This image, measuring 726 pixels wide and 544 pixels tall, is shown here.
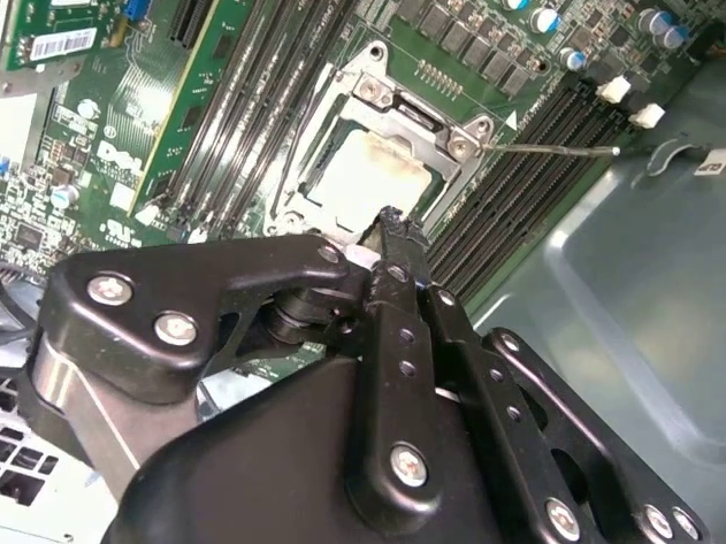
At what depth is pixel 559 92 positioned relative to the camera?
0.190 meters

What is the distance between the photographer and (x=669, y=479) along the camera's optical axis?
0.440ft

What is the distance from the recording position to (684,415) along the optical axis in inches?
5.48

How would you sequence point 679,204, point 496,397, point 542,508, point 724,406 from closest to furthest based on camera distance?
point 542,508, point 496,397, point 724,406, point 679,204

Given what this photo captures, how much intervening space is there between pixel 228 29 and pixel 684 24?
178mm

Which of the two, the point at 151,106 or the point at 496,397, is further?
the point at 151,106

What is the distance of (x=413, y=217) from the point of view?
0.713ft

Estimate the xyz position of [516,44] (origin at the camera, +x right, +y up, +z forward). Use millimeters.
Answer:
(62, 92, 182)

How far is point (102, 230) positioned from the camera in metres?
0.222

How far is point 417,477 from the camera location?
6.2cm

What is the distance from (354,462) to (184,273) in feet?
0.145

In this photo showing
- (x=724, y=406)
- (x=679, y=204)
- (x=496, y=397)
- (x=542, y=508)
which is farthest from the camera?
(x=679, y=204)

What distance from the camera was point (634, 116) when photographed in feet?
0.607

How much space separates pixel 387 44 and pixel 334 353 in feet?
0.434

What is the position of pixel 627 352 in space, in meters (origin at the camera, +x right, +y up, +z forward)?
(0.097, -0.029, 0.166)

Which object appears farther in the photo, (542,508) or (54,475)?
(54,475)

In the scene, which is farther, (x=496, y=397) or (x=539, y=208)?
(x=539, y=208)

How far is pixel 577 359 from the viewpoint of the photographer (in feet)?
0.599

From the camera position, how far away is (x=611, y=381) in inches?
6.50

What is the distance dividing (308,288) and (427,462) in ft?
0.167

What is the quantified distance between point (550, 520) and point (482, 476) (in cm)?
1.4

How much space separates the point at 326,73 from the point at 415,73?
1.45 inches

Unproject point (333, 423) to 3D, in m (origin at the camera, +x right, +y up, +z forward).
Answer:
(-0.005, -0.024, 0.072)
